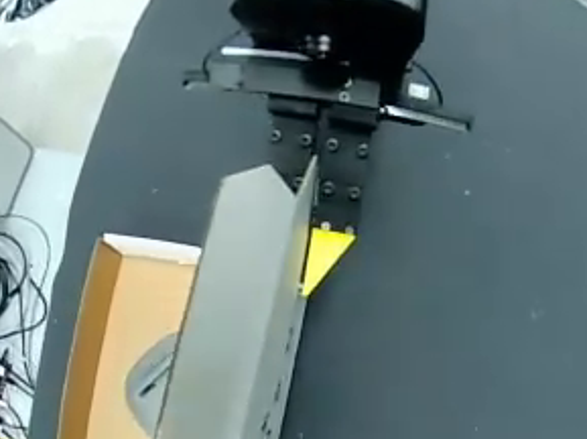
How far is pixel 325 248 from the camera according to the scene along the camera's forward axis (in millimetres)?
194

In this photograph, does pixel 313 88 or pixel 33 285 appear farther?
pixel 33 285

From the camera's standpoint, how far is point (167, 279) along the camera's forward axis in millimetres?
302

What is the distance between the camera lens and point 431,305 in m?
0.316

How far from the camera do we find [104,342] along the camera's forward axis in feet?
0.930

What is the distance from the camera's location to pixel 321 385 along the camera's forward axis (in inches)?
11.52

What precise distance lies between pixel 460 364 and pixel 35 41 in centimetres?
171.3

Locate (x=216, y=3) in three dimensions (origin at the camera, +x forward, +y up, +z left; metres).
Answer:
(0.395, 0.227, 0.070)

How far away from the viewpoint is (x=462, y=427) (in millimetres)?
289

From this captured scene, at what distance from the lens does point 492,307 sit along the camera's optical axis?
31.9cm

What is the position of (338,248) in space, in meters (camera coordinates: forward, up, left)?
(0.194, -0.013, -0.020)

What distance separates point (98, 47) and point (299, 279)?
4.732 ft

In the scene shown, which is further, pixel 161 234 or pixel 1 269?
pixel 1 269

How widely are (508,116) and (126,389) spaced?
419mm

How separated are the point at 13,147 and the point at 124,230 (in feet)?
2.904

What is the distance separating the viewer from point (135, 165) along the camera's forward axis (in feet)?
1.105

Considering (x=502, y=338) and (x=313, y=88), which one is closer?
(x=313, y=88)

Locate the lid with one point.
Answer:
(246,348)
